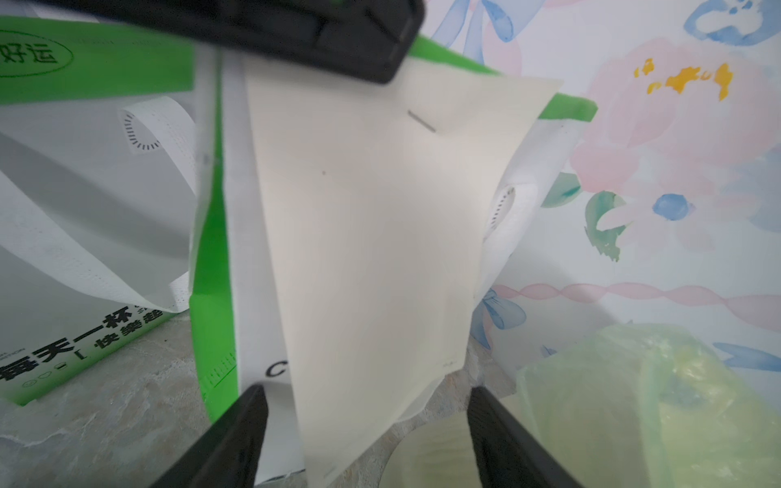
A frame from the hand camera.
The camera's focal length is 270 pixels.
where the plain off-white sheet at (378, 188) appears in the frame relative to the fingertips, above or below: Above.
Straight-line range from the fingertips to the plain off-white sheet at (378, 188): 3 in.
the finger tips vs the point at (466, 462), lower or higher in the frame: Higher.
